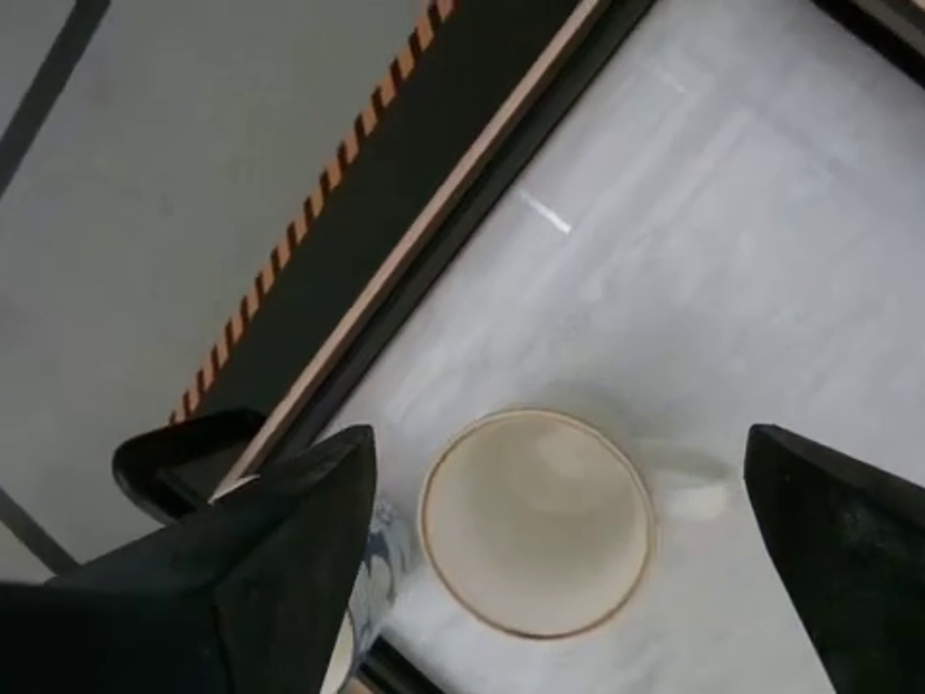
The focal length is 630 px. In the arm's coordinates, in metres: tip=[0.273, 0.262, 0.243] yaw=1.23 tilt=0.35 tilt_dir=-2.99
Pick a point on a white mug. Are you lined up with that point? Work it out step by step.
White mug: pixel (555, 484)
Where the gripper would land: (607, 370)
Gap right in the image: about -0.029 m
Gap up in the image: about -0.065 m
Image right, in the arm's axes = (cos(yaw), sin(yaw)) = (cos(1.23), sin(1.23)) = (0.334, 0.942)
Image up, in the arm's axes = (-sin(yaw), cos(yaw)) = (-0.942, 0.334)
Move = gap right * image right + gap up * image up = -0.029 * (0.334, 0.942) + (-0.065) * (-0.942, 0.334) = (0.052, -0.049) m
Goal = tip + move = (0.273, 0.262) + (0.052, -0.049) = (0.325, 0.213) m
Distance to move = sqrt(0.052^2 + (-0.049)^2) = 0.071 m
Lined up (within 0.02 m)? 0.071 >= 0.02, so no
